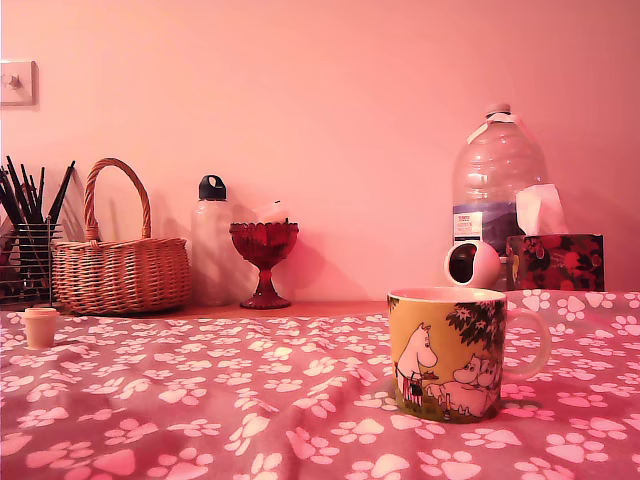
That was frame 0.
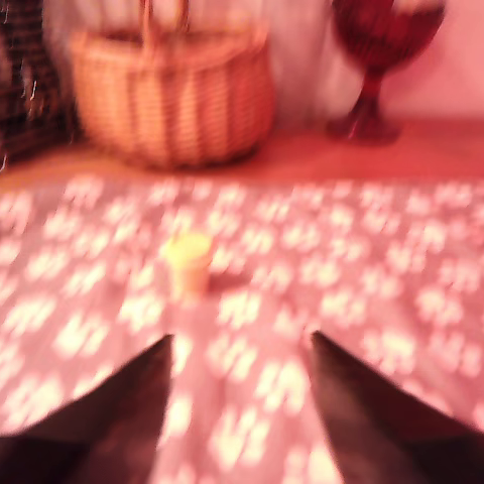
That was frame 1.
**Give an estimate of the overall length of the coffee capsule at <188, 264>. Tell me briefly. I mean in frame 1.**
Physically, the coffee capsule at <188, 264> is about 5.0 cm in length.

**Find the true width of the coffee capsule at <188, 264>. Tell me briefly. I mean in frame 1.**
The coffee capsule at <188, 264> measures 2.8 cm across.

